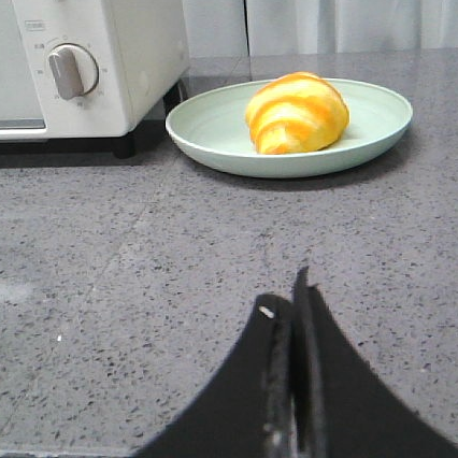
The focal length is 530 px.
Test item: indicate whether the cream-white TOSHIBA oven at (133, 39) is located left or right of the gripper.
left

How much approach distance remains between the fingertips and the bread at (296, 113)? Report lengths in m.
0.288m

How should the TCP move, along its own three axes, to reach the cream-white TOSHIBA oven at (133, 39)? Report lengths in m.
left by 0.115m, up by 0.035m and forward by 0.317m

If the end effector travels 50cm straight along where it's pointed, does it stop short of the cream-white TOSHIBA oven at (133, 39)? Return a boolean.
false

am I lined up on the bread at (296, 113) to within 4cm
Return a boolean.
true

